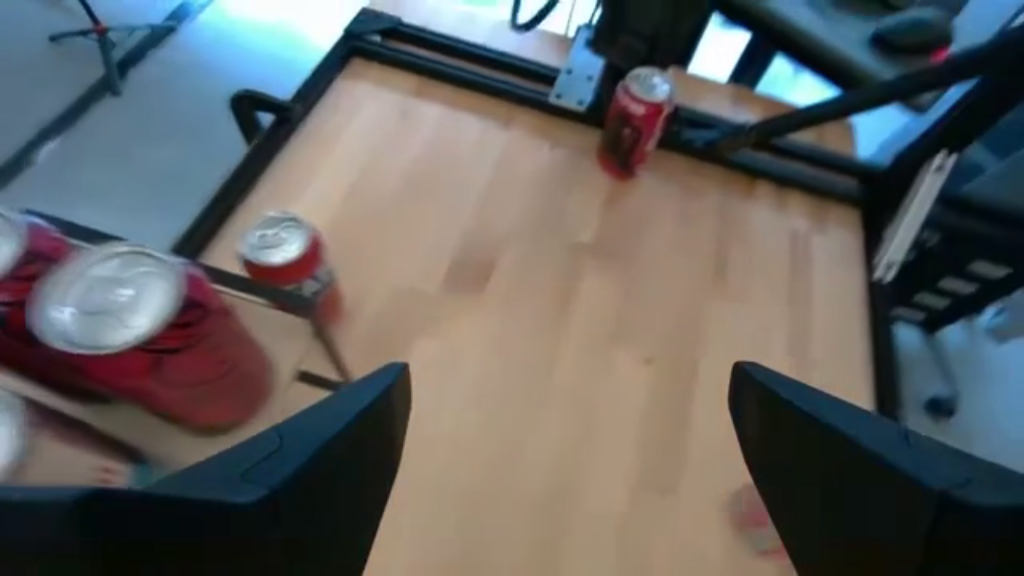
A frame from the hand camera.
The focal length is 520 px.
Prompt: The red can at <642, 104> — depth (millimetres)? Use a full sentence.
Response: The red can at <642, 104> has a depth from the camera of 552 mm.

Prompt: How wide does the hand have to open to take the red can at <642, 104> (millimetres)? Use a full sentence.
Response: The width across the red can at <642, 104> works out to 65 mm.

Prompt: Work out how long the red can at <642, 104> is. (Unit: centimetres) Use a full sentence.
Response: The true length of the red can at <642, 104>, not its pixel size, is 13.1 cm.

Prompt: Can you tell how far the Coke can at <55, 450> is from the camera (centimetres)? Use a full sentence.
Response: The camera is separated from the Coke can at <55, 450> by 19.1 cm.

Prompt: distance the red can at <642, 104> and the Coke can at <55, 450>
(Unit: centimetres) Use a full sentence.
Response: Measured point to point, the red can at <642, 104> and the Coke can at <55, 450> are 54.0 cm apart.

